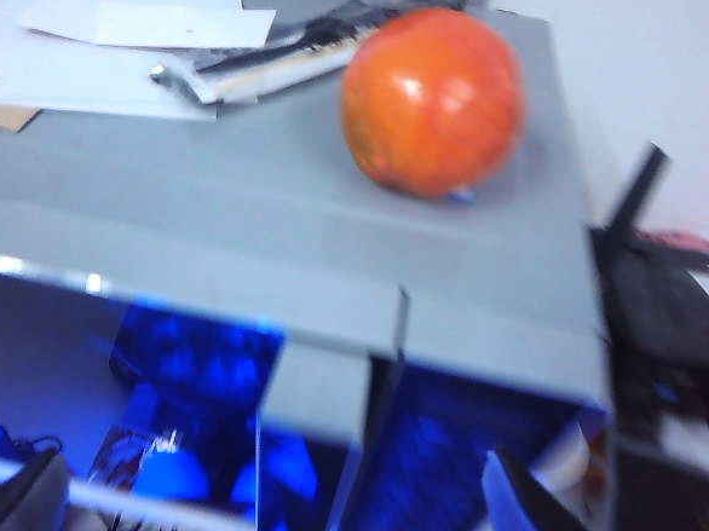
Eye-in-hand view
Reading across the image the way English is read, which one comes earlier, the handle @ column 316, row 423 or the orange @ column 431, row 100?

the handle

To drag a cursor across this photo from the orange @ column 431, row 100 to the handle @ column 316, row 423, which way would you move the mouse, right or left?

left

